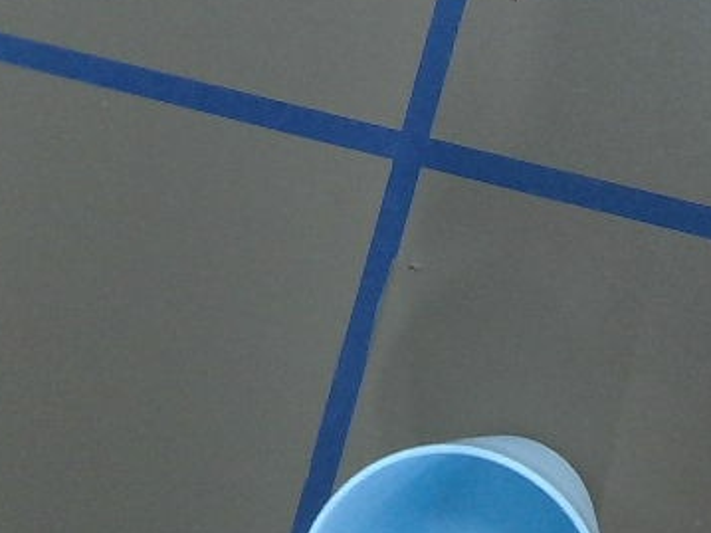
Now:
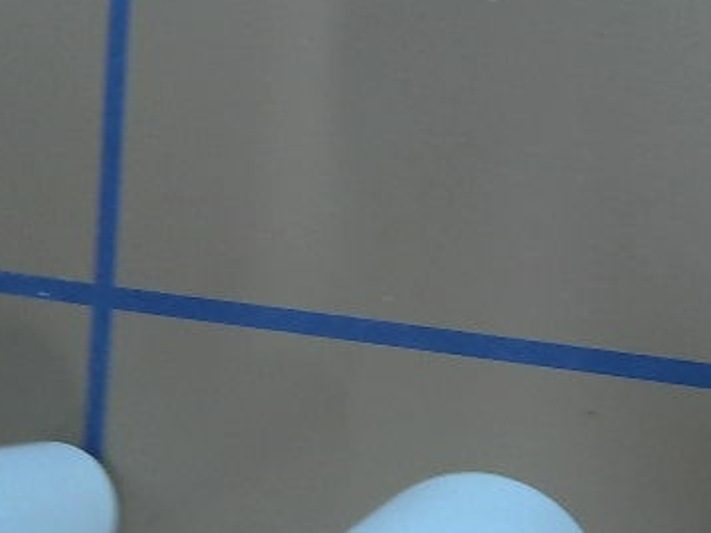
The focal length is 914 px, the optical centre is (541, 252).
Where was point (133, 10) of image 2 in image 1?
out of view
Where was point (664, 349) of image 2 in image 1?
[28, 28]
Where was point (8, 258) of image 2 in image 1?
out of view
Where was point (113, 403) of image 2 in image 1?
out of view
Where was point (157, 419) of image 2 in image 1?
out of view
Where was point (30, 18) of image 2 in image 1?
out of view
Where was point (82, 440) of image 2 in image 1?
out of view
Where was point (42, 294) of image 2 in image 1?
out of view
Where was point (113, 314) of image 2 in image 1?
out of view
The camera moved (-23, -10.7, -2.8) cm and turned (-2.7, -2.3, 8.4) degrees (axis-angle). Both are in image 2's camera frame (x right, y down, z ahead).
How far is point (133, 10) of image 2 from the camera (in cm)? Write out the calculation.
In image 1: out of view, so can't triangulate
Depth ≈ 39.3 cm
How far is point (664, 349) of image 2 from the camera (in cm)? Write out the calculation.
In image 1: (28, 28)
Lens distortion: small
With the camera's turn undone = (28, 28) rotated by (2.7, 2.3, -8.4) degrees = (40, 62)
Parallax in x = 40 − 664 = -624 px
Pixels from centre = 40 − 541 = -501 px
Depth = (focal length × move right − pixels from centre × move ahead) / parallax = (914 × (-23) − (-501) × (-2.8)) / (-624) = (-21022 − 1402.8) / (-624) = -22424.8 / (-624) = 35.9 cm
